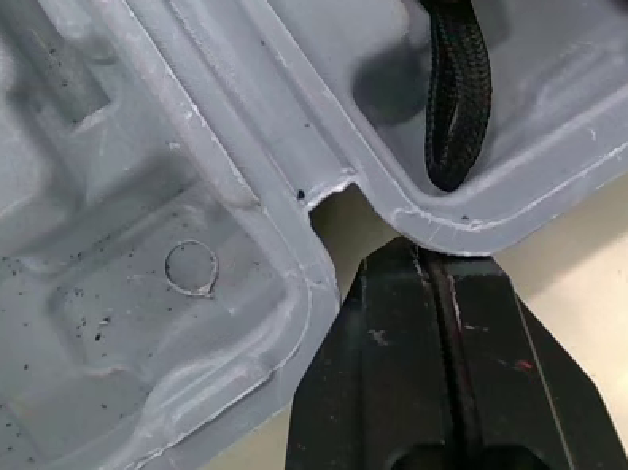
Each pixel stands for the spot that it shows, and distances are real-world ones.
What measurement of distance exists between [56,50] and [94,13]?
20mm

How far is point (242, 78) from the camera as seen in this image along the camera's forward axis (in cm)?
8.3

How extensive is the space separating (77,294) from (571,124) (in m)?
0.089

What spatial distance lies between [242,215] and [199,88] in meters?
0.018

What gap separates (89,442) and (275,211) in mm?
60

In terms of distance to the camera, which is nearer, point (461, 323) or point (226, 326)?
point (461, 323)

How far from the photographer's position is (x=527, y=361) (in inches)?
2.56

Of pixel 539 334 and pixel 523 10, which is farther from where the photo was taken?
pixel 523 10

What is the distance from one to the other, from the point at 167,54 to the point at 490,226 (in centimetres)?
4.7

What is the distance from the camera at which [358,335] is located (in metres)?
0.069

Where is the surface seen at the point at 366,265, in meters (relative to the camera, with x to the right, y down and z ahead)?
(0.007, 0.004, 0.081)

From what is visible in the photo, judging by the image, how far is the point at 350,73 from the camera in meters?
0.083

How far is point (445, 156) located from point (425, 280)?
0.077 ft

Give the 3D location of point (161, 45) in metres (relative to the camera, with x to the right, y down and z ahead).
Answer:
(-0.020, -0.025, 0.082)

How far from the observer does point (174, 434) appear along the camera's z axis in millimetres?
89

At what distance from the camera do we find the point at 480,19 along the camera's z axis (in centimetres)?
10.4

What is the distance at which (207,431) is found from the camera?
8.8 cm

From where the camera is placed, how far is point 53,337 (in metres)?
0.116

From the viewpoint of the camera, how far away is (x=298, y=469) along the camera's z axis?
0.187ft

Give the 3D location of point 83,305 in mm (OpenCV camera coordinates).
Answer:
(-41, 13, 116)
